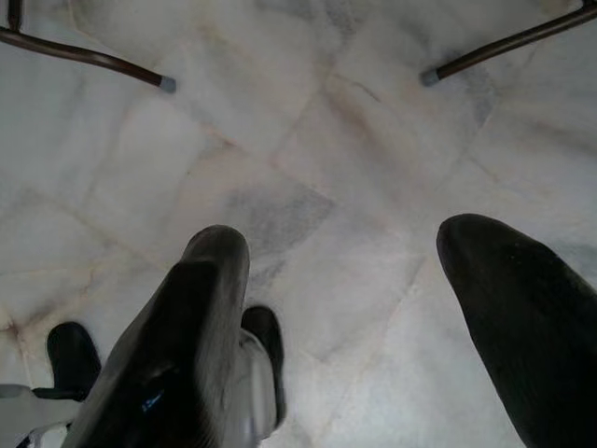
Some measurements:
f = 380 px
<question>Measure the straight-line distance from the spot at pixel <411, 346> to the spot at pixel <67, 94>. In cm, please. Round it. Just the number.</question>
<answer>73</answer>
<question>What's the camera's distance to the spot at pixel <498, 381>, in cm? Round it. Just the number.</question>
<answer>8</answer>
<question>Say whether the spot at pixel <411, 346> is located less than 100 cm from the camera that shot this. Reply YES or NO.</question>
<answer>YES</answer>
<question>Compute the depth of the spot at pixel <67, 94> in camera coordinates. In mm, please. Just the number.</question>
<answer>662</answer>
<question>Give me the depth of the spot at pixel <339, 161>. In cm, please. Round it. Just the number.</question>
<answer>65</answer>
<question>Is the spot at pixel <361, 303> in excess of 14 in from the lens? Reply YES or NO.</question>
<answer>YES</answer>
